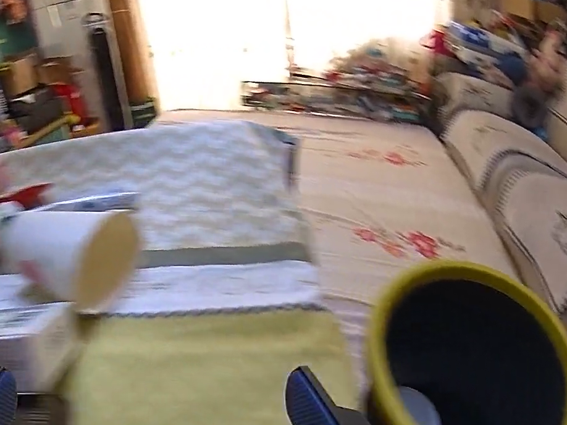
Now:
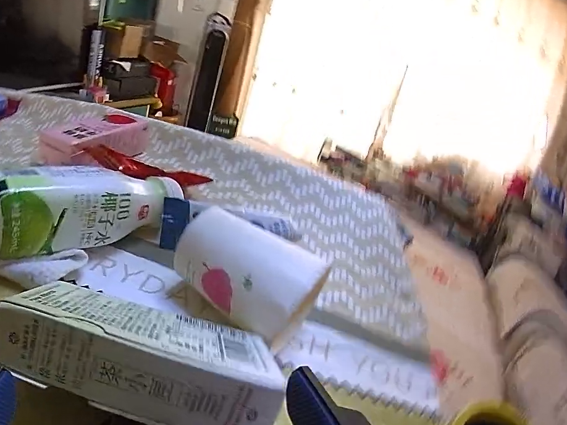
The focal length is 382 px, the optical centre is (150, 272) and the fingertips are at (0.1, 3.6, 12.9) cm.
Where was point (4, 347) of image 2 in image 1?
out of view
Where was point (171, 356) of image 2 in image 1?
out of view
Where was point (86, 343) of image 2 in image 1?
out of view
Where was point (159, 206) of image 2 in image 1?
out of view
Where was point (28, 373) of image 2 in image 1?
out of view
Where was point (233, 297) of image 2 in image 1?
[41, 278]
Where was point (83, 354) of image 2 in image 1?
out of view
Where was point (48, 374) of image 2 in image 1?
out of view
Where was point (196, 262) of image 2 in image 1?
[16, 263]
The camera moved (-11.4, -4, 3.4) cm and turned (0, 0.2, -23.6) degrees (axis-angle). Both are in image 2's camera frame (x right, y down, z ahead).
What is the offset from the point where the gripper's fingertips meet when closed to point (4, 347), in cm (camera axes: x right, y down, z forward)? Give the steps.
Match in image 1: out of view, so can't triangulate
Depth ~ 14.6 cm
Right of the camera ~ -6.0 cm
Down from the camera ~ 3.1 cm
Offset = (right, down, depth) - fingertips = (-6.0, 3.1, 14.6) - (0.1, 3.6, 12.9) = (-6.1, -0.5, 1.7) cm
Is that point where the fingertips would close? no
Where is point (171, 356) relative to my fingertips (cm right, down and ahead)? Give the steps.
Match in image 1: out of view, so can't triangulate
Depth ~ 13.8 cm
Right of the camera = (x - centre x) * depth / focal length = (171 - 150) * 13.8 / 382 = 0.8 cm
Down from the camera = (y - centre y) * depth / focal length = (356 - 272) * 13.8 / 382 = 3.0 cm
Offset = (right, down, depth) - fingertips = (0.8, 3.0, 13.8) - (0.1, 3.6, 12.9) = (0.7, -0.6, 0.9) cm
Is that point where the fingertips would close? maybe
